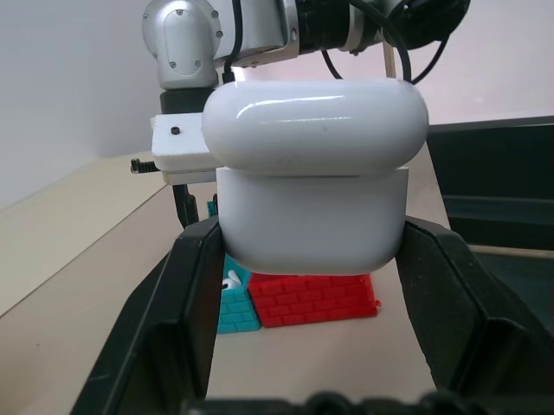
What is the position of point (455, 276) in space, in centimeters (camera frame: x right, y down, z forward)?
(3.4, 1.3, 6.5)

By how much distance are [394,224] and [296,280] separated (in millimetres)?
116

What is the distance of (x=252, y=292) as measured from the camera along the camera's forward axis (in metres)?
0.202

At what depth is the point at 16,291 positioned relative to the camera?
1.088 ft

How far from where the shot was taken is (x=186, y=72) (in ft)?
0.781

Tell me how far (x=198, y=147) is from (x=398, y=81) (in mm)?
144

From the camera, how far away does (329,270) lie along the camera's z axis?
0.298ft

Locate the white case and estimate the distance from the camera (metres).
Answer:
(317, 172), 0.076 metres

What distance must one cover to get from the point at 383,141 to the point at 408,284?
0.039 metres

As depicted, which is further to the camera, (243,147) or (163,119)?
(163,119)

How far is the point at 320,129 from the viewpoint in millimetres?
69

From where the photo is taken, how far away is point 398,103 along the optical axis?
0.070 metres

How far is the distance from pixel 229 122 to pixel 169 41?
20.0 cm

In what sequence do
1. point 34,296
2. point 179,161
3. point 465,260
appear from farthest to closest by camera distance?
point 34,296, point 179,161, point 465,260

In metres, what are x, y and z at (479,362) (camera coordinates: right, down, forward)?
(0.037, 0.028, 0.062)

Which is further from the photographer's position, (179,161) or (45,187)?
(45,187)

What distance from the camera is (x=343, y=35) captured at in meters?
0.275

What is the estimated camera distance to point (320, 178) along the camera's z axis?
82mm
